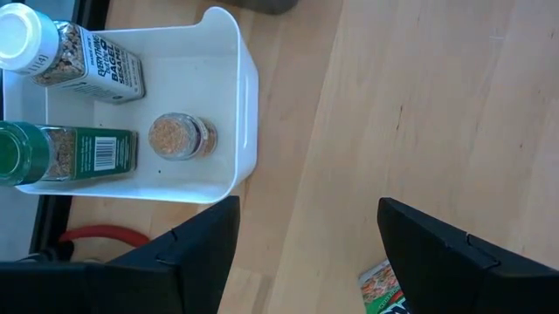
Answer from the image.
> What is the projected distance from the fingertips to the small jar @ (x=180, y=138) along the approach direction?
0.116 m.
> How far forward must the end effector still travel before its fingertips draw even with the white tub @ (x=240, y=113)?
0.103 m.
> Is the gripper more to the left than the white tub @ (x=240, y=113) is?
No.
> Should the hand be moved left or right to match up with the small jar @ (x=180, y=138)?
Left.
